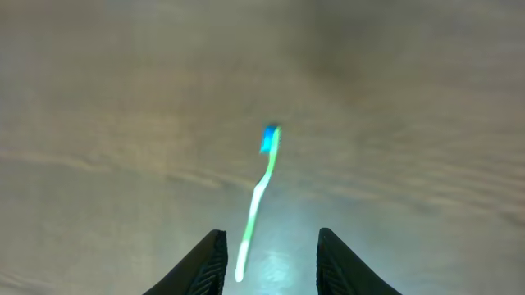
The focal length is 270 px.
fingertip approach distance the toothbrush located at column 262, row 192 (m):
0.19
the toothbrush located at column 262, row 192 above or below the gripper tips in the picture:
above
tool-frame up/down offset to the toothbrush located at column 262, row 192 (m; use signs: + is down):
0.11
